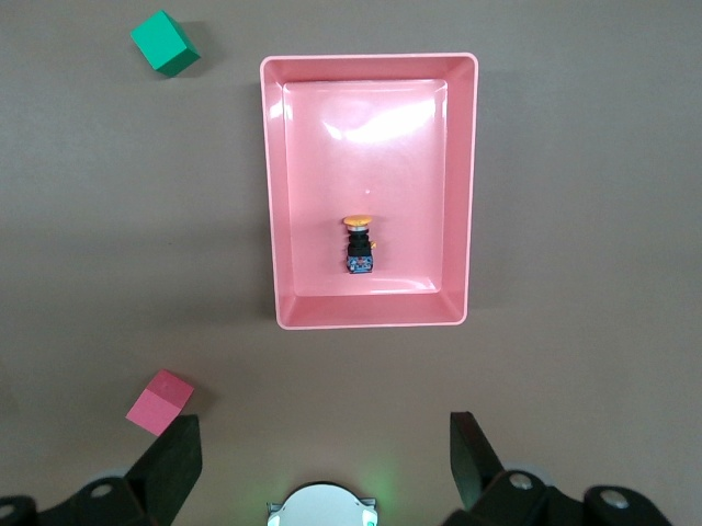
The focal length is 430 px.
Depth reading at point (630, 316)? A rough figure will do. 65 cm
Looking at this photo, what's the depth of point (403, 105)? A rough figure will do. 57 cm
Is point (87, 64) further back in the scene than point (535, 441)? no
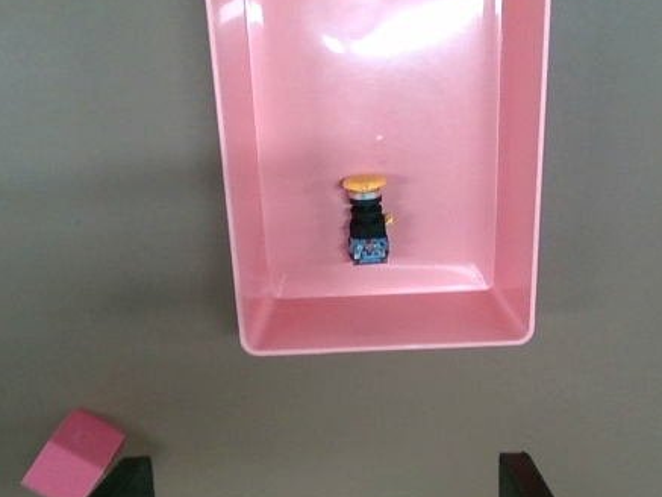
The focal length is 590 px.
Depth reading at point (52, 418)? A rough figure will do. 63 cm
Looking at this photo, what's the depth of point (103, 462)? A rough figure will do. 58 cm
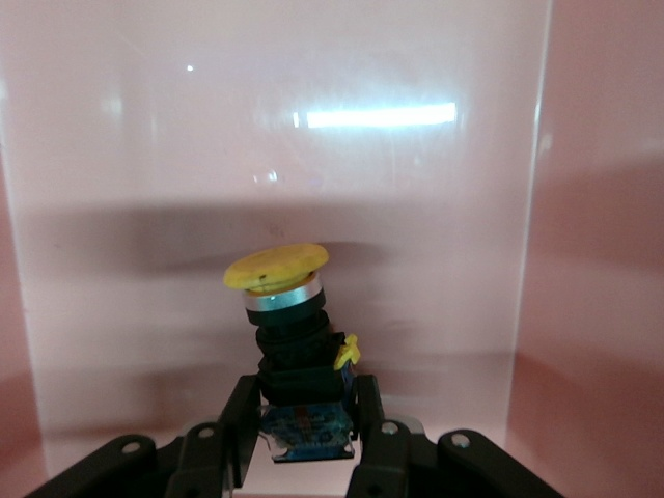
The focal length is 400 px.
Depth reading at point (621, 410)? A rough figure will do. 12 cm
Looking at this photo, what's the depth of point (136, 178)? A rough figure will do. 16 cm
